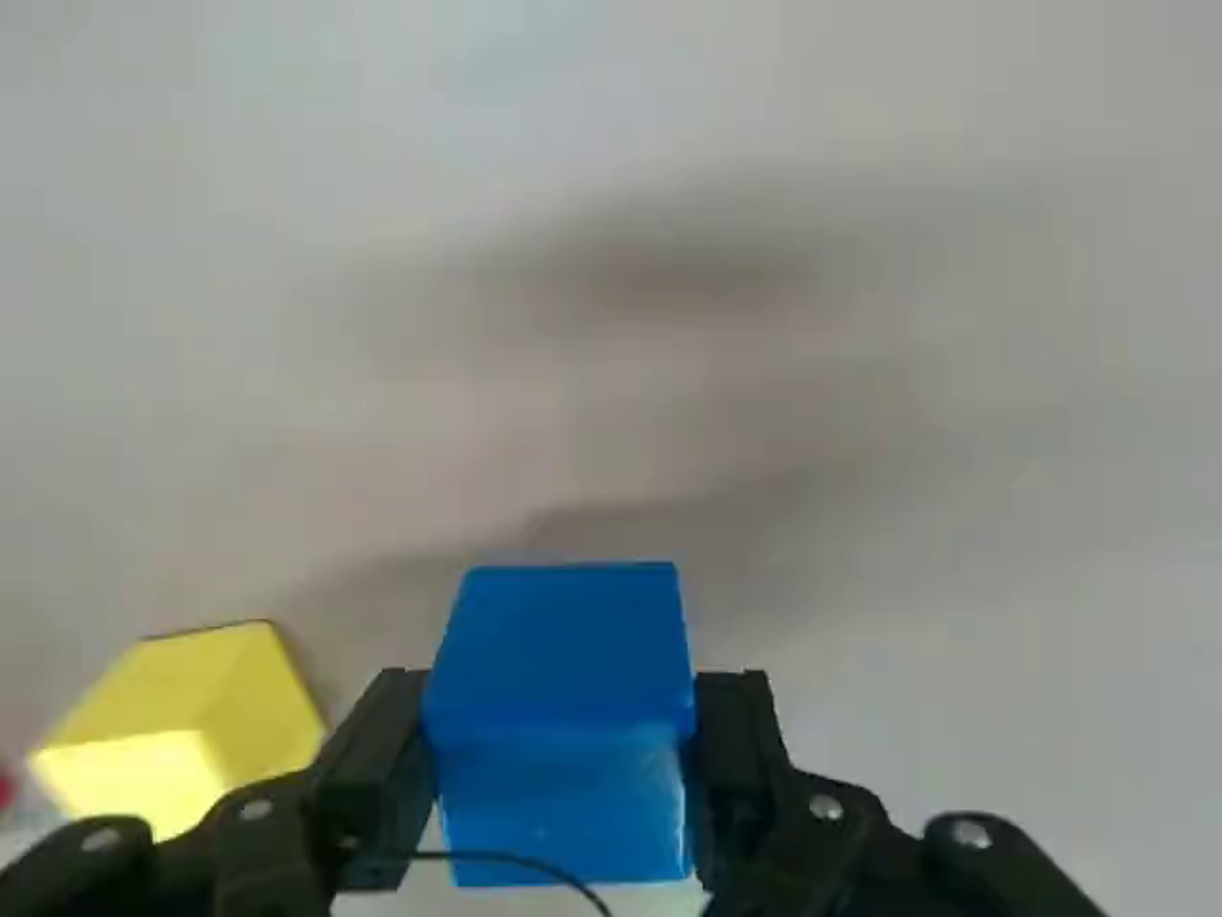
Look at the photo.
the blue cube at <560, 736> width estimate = 4 cm
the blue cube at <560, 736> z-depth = 12 cm
